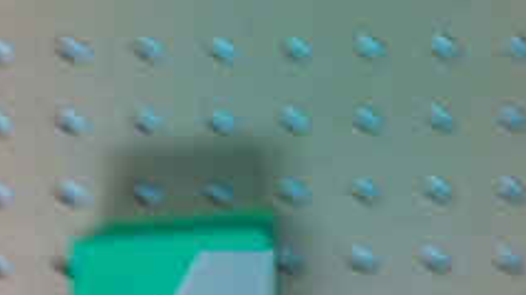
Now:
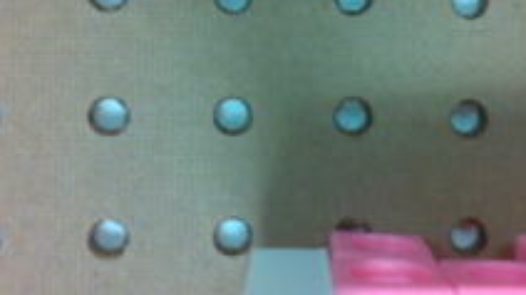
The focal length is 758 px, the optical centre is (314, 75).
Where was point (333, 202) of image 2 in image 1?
out of view
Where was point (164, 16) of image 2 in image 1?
out of view
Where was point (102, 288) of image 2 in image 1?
out of view
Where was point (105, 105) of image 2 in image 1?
out of view
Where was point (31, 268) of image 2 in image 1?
out of view
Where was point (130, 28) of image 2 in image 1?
out of view
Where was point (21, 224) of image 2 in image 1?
out of view
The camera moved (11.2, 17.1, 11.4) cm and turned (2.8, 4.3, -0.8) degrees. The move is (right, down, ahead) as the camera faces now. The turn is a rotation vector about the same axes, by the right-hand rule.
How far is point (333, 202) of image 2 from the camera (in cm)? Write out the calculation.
Same point in image 1: out of view, so can't triangulate
Estimated depth: about 16.1 cm
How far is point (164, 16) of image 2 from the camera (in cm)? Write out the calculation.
Same point in image 1: out of view, so can't triangulate
Estimated depth: about 15.8 cm
